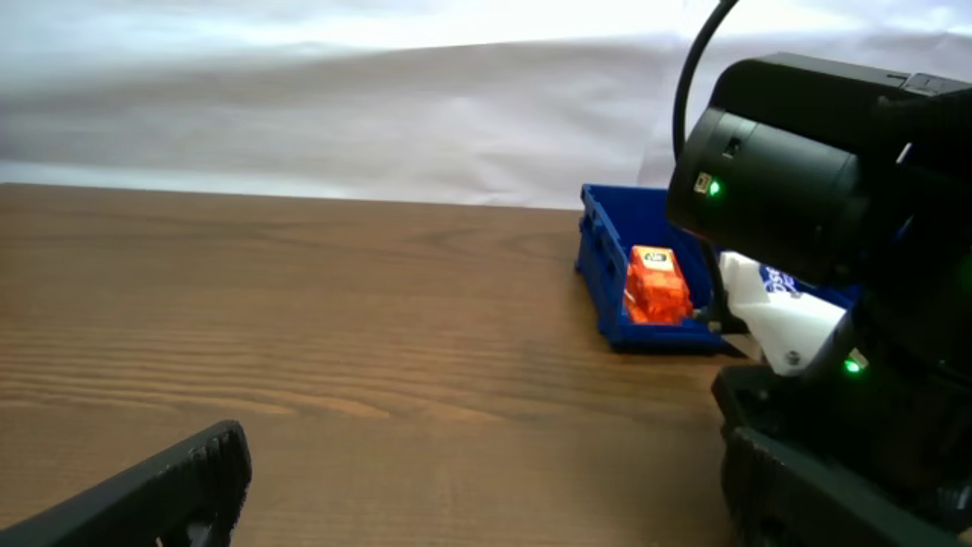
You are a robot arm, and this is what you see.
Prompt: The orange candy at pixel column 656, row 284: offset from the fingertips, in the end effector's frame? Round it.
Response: Move the gripper 0.13 m right, 0.11 m down and 0.29 m forward.

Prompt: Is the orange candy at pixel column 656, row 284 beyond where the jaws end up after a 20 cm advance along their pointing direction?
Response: yes

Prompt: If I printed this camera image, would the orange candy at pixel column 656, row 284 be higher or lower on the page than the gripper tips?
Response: The orange candy at pixel column 656, row 284 is higher in the camera image.

